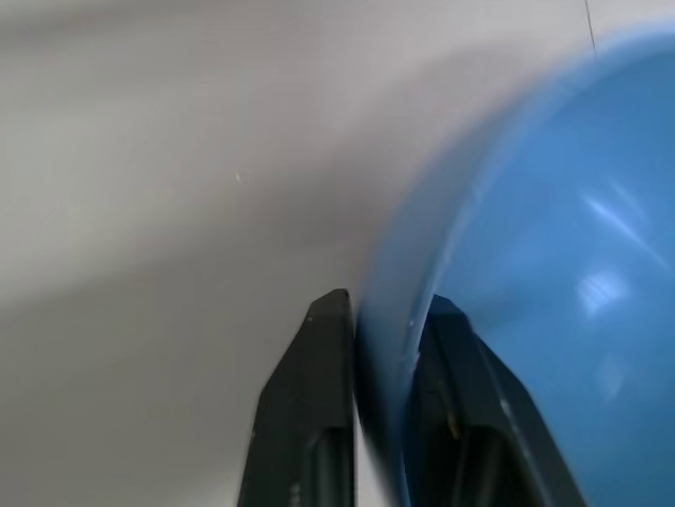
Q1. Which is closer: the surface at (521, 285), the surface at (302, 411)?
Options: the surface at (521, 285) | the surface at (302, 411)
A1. the surface at (302, 411)

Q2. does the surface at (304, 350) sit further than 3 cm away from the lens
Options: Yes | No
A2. Yes

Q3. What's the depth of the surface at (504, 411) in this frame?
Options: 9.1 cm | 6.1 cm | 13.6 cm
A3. 6.1 cm

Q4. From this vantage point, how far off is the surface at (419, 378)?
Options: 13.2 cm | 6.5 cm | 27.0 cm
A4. 6.5 cm

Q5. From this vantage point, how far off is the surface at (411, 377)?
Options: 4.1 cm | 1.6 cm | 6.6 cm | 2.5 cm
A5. 6.6 cm

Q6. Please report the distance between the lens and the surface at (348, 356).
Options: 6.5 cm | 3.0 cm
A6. 6.5 cm

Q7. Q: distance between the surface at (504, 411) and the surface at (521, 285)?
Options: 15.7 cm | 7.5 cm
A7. 7.5 cm

